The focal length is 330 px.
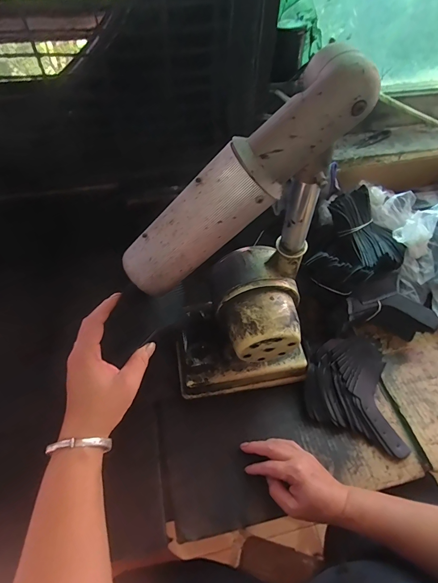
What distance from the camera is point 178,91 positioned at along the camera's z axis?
0.503 m

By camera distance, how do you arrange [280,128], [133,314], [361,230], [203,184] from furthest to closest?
1. [361,230]
2. [133,314]
3. [203,184]
4. [280,128]

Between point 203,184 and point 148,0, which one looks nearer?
point 203,184

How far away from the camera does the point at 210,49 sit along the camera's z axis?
461 mm

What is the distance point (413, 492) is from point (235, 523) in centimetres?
28.6

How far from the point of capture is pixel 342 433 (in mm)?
518

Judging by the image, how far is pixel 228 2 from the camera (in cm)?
41.5

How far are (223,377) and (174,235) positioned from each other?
11.58 inches

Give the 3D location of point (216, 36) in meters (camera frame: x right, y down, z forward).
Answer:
(-0.003, -0.350, 0.447)

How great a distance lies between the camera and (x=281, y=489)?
44.3 cm

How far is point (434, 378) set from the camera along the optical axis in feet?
1.866

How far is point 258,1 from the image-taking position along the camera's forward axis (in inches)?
16.55

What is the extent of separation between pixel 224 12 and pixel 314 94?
295 mm

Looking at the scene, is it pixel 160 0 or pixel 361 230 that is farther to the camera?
pixel 361 230

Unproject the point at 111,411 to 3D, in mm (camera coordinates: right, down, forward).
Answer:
(-104, 117, 318)

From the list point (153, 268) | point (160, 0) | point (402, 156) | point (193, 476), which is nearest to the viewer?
point (153, 268)

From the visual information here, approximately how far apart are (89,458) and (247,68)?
0.537m

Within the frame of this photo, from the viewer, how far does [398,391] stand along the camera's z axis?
0.556m

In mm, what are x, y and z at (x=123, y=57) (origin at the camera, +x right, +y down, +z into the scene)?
(-137, -334, 464)

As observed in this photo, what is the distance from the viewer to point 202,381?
0.514m

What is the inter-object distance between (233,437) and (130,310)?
0.283 m

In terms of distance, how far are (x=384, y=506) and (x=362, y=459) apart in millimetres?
93

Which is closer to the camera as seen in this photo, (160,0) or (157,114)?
(160,0)
